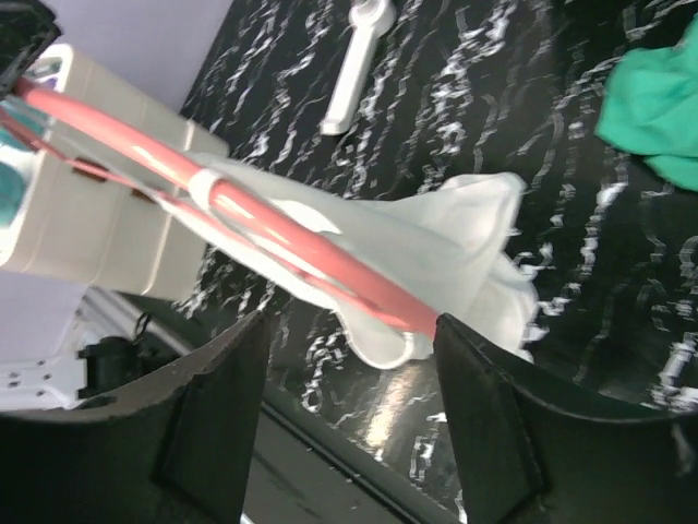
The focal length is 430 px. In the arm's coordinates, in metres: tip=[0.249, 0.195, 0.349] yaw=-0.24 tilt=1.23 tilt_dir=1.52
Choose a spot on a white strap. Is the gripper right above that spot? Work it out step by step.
White strap: at (202, 182)
Spot straight below the gripper: (506, 374)
Offset right in the image: about -0.043 m
Offset up in the image: about 0.050 m
Image right, in the arm's axes = (cos(yaw), sin(yaw)) = (cos(-0.24), sin(-0.24)) = (0.971, -0.238)
Image up, in the arm's axes = (-sin(yaw), cos(yaw)) = (0.238, 0.971)
Move = offset right * image right + offset up * image up = -0.043 * (0.971, -0.238) + 0.050 * (0.238, 0.971) = (-0.030, 0.059) m
Target = tip + move = (0.249, 0.195) + (-0.030, 0.059) = (0.219, 0.254) m
Distance to move = sqrt((-0.030)^2 + 0.059^2) = 0.066 m
Lined up (within 0.02 m)? 0.066 >= 0.02, so no
